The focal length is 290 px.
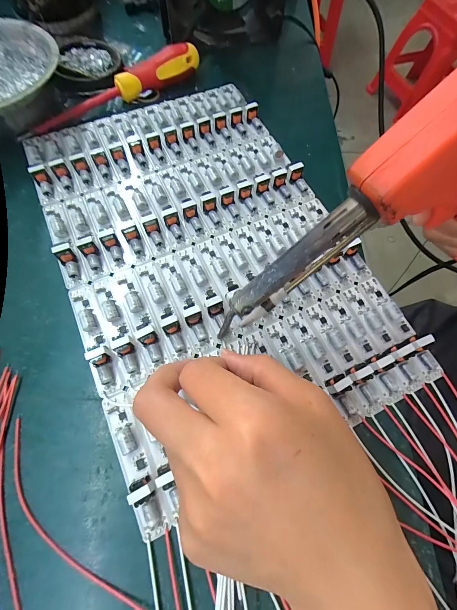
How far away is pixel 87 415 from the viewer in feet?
0.544

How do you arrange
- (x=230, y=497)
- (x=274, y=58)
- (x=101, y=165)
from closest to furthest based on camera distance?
(x=230, y=497) → (x=101, y=165) → (x=274, y=58)

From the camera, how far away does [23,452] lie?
156mm

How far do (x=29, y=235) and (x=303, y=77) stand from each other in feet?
0.980

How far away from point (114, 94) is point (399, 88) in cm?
167.7

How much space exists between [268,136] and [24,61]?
9.29 inches

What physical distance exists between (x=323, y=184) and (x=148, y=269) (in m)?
0.157

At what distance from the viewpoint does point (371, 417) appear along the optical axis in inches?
6.65

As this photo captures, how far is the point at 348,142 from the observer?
1.309m

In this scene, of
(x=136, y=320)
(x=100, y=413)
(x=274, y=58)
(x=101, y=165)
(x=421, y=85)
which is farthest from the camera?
(x=421, y=85)

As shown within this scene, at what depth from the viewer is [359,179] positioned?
0.408ft

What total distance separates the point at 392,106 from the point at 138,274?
1.780 meters

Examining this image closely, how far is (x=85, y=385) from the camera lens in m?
0.172

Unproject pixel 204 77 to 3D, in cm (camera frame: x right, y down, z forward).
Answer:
(-2.4, -23.1, 29.4)

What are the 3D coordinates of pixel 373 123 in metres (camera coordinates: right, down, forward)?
(0.682, -0.855, 1.364)

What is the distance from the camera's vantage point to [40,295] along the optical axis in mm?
193

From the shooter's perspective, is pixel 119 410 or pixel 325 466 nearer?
pixel 325 466

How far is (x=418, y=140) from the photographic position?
11.3cm

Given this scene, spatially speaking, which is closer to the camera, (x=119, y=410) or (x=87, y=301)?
(x=119, y=410)

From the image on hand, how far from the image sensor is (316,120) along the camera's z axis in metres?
0.269

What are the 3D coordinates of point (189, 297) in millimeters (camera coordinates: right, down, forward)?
(-26, -5, 194)

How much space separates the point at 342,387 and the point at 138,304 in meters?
0.131

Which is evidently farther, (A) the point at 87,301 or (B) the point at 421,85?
(B) the point at 421,85
